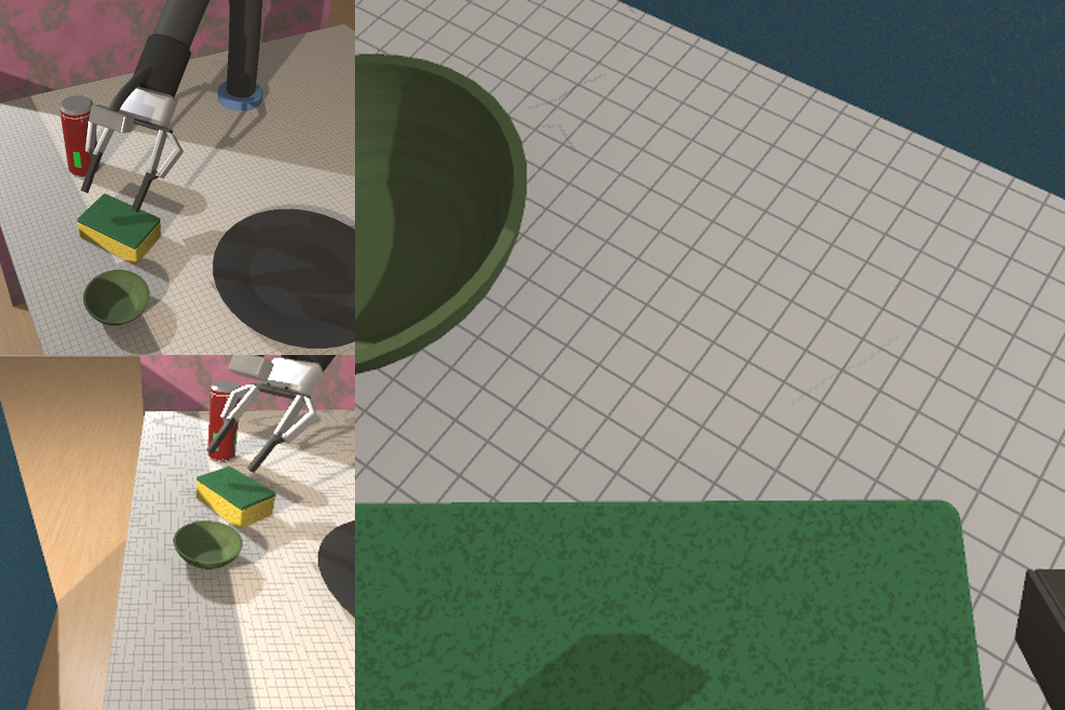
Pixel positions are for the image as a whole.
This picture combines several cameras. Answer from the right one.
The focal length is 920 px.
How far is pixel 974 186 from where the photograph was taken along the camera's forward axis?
9.00 inches

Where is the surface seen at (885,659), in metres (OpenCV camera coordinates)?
(0.027, 0.046, 0.139)

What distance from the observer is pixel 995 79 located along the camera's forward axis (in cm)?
67.0

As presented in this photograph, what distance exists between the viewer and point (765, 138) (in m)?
0.24

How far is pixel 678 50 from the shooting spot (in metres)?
0.25

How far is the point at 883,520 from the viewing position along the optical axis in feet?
0.49

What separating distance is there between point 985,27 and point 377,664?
0.62 metres

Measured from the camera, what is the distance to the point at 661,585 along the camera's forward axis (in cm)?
14.6

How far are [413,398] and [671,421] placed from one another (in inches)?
2.33

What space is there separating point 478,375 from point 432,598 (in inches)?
2.83

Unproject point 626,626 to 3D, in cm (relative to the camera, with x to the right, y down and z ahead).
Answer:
(-1.3, 4.2, 14.3)

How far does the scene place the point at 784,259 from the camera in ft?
0.72

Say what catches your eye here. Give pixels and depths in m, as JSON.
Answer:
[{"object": "sponge", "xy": [644, 621], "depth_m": 0.143}]

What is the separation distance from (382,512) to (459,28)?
0.534 feet

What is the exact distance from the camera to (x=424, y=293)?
21.5 centimetres
